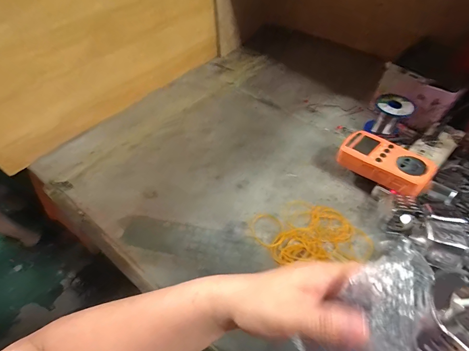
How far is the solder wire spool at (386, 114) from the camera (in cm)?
51.4
